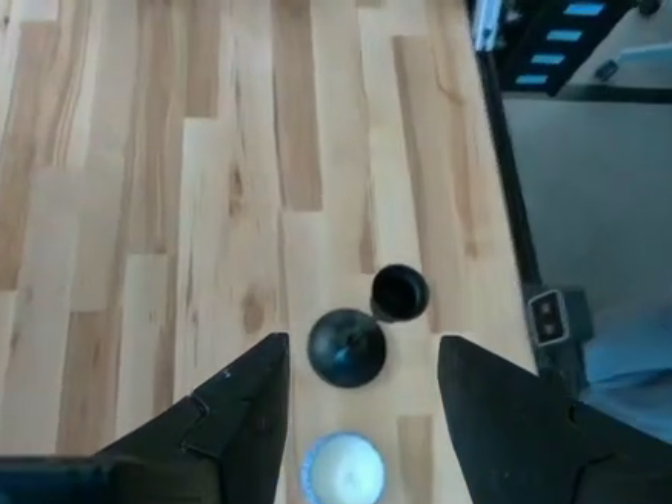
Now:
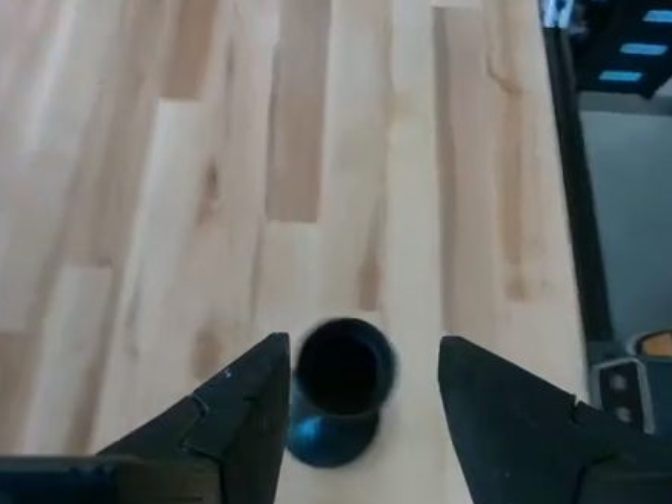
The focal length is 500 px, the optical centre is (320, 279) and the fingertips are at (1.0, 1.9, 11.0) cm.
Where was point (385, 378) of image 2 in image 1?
[421, 300]
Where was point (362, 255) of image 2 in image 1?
[359, 234]
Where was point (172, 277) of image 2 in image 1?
[217, 259]
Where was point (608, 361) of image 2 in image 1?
[537, 295]
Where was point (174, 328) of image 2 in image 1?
[224, 299]
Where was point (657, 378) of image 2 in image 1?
[570, 302]
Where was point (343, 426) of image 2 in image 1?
[363, 356]
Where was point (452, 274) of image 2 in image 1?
[426, 241]
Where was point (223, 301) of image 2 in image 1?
[259, 276]
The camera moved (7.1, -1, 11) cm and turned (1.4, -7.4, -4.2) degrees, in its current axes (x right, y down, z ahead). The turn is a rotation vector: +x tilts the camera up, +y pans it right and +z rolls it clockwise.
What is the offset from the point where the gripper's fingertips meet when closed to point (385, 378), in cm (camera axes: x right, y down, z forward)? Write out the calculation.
In image 1: (421, 300)
Lens distortion: small
Without the rotation = (421, 300) rotated by (-1.4, 7.4, 4.2) degrees = (488, 323)
Parallax in x = 488 - 385 = 103 px
Pixels from centre = 488 - 320 = 168 px
Depth = (focal length × move right - pixels from centre × move ahead) / parallax = (500 × 7.1 - 168 × 11) / 103 = (3550 - 1848) / 103 = 1702 / 103 = 16.5 cm
Right of the camera = (x - centre x) × depth / focal length = (385 - 320) × 16.5 / 500 = 2.1 cm
Down from the camera = (y - centre y) × depth / focal length = (378 - 279) × 16.5 / 500 = 3.3 cm
From the fingertips = (right, down, depth) - fingertips = (2.1, 3.3, 16.5) - (1.0, 1.9, 11.0) = (1.1, 1.4, 5.5) cm
Between the fingers? no
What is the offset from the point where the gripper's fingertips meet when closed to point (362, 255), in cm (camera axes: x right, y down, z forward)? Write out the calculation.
In image 1: (359, 234)
Lens distortion: small
Without the rotation = (359, 234) rotated by (-1.4, 7.4, 4.2) degrees = (428, 251)
Parallax in x = 428 - 362 = 66 px
Pixels from centre = 428 - 320 = 108 px
Depth = (focal length × move right - pixels from centre × move ahead) / parallax = (500 × 7.1 - 108 × 11) / 66 = (3550 - 1188) / 66 = 2362 / 66 = 35.8 cm
Right of the camera = (x - centre x) × depth / focal length = (362 - 320) × 35.8 / 500 = 3.0 cm
Down from the camera = (y - centre y) × depth / focal length = (255 - 279) × 35.8 / 500 = -1.7 cm
From the fingertips = (right, down, depth) - fingertips = (3.0, -1.7, 35.8) - (1.0, 1.9, 11.0) = (2.0, -3.6, 24.8) cm
Between the fingers? no
